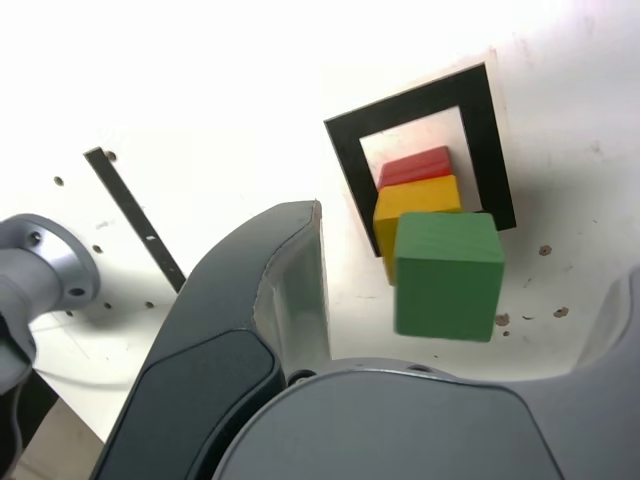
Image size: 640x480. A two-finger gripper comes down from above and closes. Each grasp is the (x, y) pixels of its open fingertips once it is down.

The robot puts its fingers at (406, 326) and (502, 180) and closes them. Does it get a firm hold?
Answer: Yes

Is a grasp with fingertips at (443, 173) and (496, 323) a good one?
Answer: Yes

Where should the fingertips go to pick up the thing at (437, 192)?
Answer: [[371, 262], [519, 252]]

